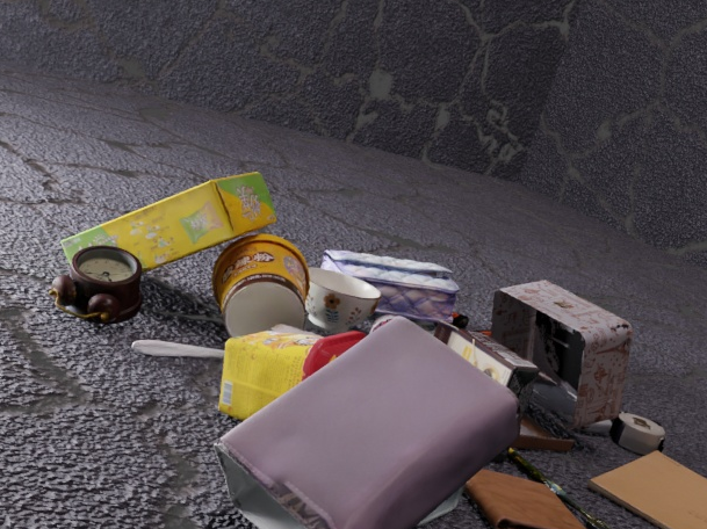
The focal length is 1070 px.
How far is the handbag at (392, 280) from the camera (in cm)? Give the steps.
Opposite edges: (320, 266), (459, 288)
Physical span across the view ≈ 20.6 cm
Apparent span = sqrt((459 - 320)^2 + (288 - 266)^2) = 141 px
Distance = focal length * physical span / apparent span = 1070 * 20.6 / 141 = 156.3 cm
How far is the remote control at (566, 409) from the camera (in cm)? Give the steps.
Opposite edges: (531, 385), (607, 433)
Physical span across the view ≈ 11.8 cm
Apparent span = sqrt((607 - 531)^2 + (433 - 385)^2) = 90 px
Distance = focal length * physical span / apparent span = 1070 * 11.8 / 90 = 140.3 cm
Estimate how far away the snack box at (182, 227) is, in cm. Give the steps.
Opposite edges: (66, 262), (267, 188)
Physical span across the view ≈ 25.6 cm
Apparent span = sqrt((267 - 66)^2 + (262 - 188)^2) = 214 px
Distance = focal length * physical span / apparent span = 1070 * 25.6 / 214 = 128.0 cm
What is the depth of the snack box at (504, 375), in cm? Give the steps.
Opposite edges: (436, 324), (527, 445)
Physical span across the view ≈ 16.5 cm
Apparent span = sqrt((527 - 436)^2 + (445 - 324)^2) = 151 px
Distance = focal length * physical span / apparent span = 1070 * 16.5 / 151 = 116.9 cm
